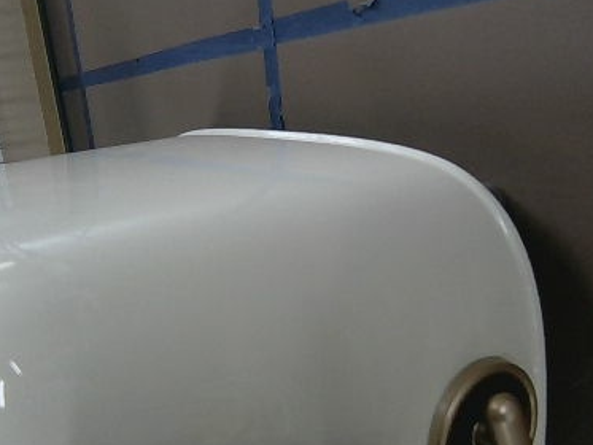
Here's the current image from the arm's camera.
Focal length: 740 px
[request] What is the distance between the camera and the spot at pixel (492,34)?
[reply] 216 mm
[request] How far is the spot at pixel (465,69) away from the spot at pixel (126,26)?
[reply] 258 mm
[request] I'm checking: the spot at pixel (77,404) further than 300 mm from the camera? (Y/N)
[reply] N
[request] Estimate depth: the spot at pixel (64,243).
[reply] 163 mm
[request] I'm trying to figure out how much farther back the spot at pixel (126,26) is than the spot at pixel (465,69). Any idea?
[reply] 201 mm
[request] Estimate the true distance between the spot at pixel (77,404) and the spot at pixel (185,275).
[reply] 36 mm
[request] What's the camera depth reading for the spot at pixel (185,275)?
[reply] 162 mm
